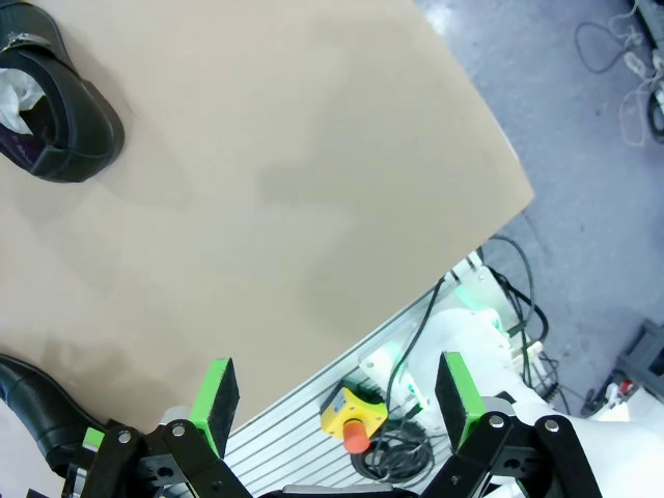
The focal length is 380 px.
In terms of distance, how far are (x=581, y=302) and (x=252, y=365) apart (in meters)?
1.73

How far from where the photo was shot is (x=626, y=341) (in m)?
1.71

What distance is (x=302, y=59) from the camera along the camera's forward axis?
28.9 centimetres

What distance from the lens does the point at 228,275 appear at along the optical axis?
1.140ft

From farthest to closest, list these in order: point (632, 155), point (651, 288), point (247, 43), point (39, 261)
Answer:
point (651, 288), point (632, 155), point (39, 261), point (247, 43)

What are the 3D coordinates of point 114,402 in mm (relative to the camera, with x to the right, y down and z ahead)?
(-262, 176, 383)

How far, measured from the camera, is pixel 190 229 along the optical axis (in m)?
0.33

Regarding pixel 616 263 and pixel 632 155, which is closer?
pixel 632 155

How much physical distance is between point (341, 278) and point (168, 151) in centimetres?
19.8

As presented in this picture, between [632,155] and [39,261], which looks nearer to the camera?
[39,261]

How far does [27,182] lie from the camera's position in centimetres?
28.4

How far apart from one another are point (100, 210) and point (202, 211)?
0.339 feet

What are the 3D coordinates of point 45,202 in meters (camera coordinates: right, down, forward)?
(-0.281, -0.053, 0.295)

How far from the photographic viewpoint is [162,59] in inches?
10.69

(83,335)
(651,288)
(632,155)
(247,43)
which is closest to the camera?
(247,43)

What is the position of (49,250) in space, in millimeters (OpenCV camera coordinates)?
(-288, -6, 312)

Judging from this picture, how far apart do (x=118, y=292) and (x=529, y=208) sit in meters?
1.42

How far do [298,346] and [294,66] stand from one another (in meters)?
0.27

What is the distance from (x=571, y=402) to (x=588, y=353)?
0.35m

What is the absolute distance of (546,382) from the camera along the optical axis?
64.5 cm

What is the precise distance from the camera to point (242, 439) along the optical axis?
1.970ft

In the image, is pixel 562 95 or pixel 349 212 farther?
pixel 562 95

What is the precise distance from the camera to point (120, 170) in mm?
299
